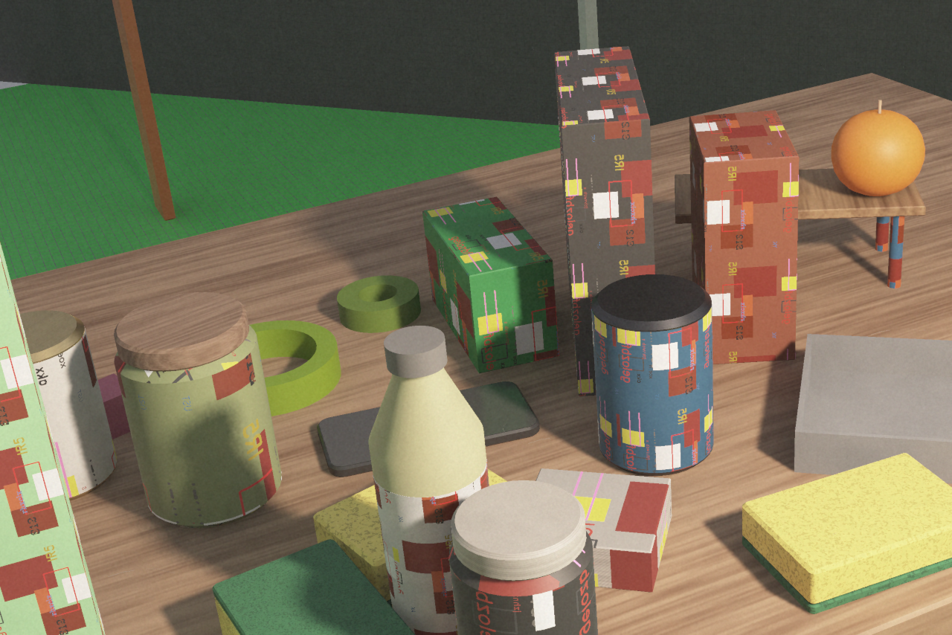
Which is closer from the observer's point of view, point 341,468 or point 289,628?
point 289,628

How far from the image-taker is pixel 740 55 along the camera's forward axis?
12.038 feet

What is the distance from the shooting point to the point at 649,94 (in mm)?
3842

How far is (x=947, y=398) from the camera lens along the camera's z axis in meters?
0.906

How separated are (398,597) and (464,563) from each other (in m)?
0.102

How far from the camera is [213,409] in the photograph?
81.3 centimetres

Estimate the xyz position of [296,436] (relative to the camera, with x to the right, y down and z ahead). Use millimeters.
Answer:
(-125, 82, 943)

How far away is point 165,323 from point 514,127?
327.8 centimetres

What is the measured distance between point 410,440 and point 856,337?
0.404 meters

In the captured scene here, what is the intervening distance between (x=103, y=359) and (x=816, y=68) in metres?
2.867

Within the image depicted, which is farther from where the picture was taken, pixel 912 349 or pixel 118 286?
pixel 118 286

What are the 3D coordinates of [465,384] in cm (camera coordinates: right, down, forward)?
(-0.8, 4.9, 98.6)

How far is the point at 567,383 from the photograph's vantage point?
3.199 feet

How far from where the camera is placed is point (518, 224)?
3.408 feet

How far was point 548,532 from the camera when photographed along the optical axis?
0.619m

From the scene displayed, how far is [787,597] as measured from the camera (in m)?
0.744

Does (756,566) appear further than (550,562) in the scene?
Yes
